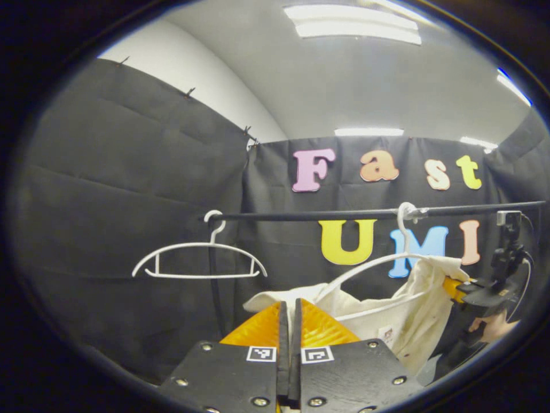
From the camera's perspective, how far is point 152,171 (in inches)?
29.19

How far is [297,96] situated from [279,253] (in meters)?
2.240

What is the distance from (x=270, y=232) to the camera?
46.78 inches

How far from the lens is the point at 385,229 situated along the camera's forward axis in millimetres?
890

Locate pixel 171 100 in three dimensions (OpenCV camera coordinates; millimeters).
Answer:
(-637, -715, 785)

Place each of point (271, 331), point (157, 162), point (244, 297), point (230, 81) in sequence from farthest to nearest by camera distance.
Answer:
1. point (230, 81)
2. point (244, 297)
3. point (157, 162)
4. point (271, 331)

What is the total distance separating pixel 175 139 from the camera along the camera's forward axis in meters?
0.864

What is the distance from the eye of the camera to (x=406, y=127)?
2033mm

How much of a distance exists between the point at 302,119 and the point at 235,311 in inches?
116.32

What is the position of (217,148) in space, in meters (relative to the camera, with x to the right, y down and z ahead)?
(-0.418, -0.477, 1.223)

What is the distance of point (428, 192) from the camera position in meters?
0.852

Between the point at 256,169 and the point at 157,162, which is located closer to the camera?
the point at 157,162

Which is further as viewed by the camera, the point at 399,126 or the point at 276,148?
the point at 399,126

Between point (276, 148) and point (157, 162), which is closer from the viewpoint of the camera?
point (157, 162)

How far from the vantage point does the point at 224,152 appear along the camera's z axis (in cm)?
129.6

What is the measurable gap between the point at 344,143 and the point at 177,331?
178.5 cm

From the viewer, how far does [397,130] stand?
7.217ft

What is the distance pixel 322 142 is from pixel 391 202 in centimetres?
71.7

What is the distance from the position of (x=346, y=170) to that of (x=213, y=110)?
3.599 feet

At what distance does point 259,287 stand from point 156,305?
66.5 cm

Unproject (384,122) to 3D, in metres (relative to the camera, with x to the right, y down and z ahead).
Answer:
(1.632, -1.471, 2.136)

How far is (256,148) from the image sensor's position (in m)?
1.539

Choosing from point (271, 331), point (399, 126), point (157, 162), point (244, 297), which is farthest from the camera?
point (399, 126)
